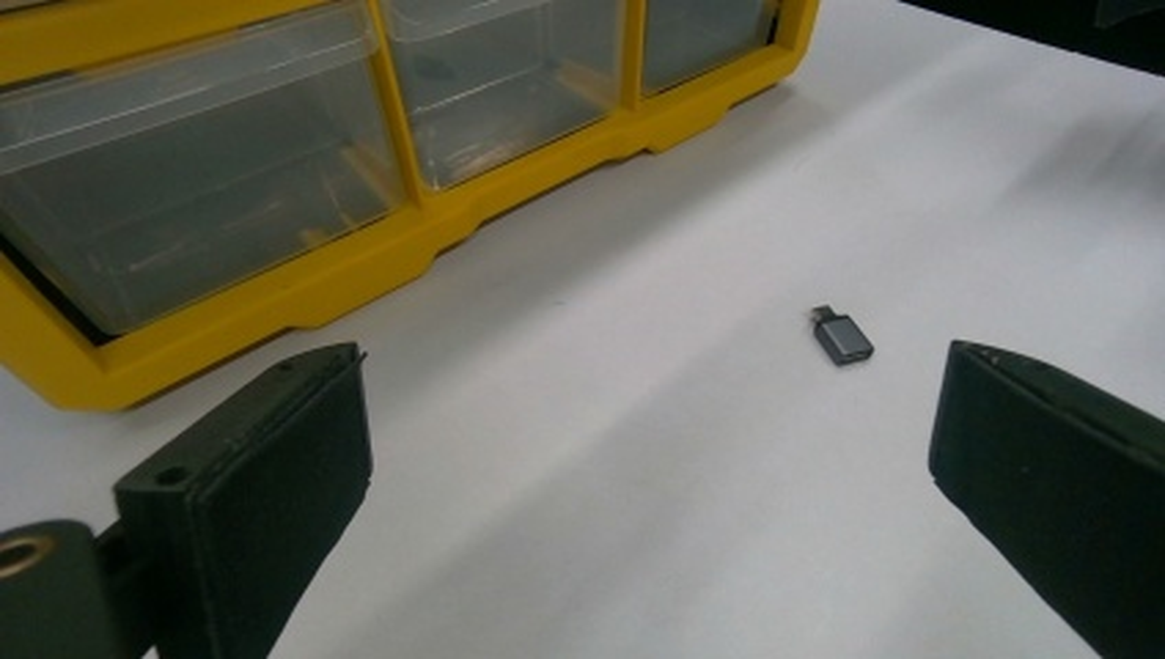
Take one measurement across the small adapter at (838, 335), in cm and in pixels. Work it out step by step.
Real size: about 2.5 cm
Endpoints: (818, 309), (859, 361)
Size in pixels = sqrt((859 - 818)^2 + (361 - 309)^2) = 66 px
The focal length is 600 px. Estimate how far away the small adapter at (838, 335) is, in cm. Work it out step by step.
Depth = focal length * real size / size in pixels = 600 * 2.5 / 66 = 22.7 cm
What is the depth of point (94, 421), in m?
0.20
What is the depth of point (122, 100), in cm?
15.2
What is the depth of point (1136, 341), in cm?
22.8
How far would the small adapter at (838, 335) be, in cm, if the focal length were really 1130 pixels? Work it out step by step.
Depth = focal length * real size / size in pixels = 1130 * 2.5 / 66 = 42.8 cm
